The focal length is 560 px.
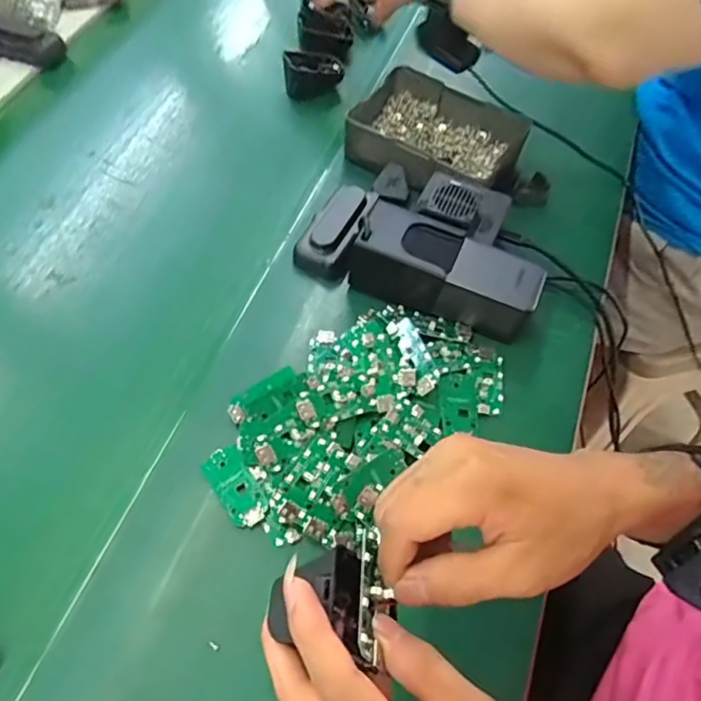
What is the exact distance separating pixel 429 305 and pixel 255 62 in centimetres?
43.4

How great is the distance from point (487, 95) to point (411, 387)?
0.35m

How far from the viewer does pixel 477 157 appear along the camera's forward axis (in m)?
0.61

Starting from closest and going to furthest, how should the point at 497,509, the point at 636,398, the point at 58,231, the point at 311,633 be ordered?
the point at 311,633 → the point at 497,509 → the point at 58,231 → the point at 636,398

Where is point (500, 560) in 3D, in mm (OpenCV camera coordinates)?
(66, 95, 240)

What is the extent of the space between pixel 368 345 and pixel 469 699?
0.905ft

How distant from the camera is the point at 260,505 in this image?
15.25 inches

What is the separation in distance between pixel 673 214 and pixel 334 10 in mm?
492

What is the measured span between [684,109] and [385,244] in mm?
422

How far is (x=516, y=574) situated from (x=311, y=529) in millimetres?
171

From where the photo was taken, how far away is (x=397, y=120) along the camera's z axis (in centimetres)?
64.7

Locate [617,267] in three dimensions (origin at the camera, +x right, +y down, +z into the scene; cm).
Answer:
(33.5, -9.6, 73.4)

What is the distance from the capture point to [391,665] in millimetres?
227

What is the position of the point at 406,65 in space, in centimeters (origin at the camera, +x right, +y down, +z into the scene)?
(5.8, -30.1, 64.7)

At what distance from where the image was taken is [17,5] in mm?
756

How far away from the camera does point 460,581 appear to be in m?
0.24

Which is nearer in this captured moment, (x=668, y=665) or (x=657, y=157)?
(x=668, y=665)

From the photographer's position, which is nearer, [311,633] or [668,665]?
[311,633]

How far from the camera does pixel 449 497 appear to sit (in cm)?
23.6

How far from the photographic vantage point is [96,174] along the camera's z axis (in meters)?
0.61

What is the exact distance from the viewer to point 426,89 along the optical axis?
0.64 metres

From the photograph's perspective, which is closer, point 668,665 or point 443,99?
point 668,665

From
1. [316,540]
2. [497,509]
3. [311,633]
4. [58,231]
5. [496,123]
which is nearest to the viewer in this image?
[311,633]
